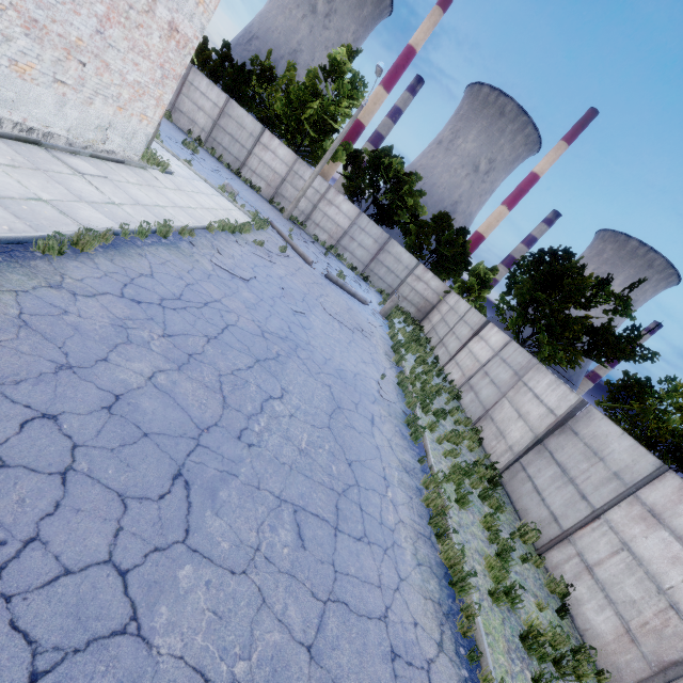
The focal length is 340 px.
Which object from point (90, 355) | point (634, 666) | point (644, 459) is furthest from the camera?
point (644, 459)

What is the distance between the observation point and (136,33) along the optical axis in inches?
332

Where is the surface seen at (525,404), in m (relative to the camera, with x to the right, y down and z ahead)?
(6.70, 2.31, 12.43)

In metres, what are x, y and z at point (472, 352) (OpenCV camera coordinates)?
(6.95, 0.60, 18.16)

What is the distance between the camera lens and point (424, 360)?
17.4 m

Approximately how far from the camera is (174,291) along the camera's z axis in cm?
701

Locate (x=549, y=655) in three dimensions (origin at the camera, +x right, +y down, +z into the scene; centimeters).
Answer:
(345, 522, 567)

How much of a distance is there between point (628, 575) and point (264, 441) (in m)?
8.18

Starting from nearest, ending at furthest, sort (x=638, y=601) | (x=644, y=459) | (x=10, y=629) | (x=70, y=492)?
(x=10, y=629)
(x=70, y=492)
(x=638, y=601)
(x=644, y=459)

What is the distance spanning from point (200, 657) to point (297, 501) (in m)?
2.13

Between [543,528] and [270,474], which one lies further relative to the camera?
[543,528]

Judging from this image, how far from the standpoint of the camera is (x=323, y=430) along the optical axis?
266 inches

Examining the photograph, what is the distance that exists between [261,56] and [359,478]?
96882 millimetres

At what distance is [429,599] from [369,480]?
6.51 ft

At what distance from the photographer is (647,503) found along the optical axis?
7.70m

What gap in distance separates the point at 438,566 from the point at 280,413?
3.79 m

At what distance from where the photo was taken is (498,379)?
14883mm

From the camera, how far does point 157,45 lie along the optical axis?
30.1 feet

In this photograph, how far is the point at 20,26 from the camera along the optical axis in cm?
634

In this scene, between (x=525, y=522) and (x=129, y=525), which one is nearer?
(x=129, y=525)

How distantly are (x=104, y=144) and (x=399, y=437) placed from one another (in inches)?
462

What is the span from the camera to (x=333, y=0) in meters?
74.0
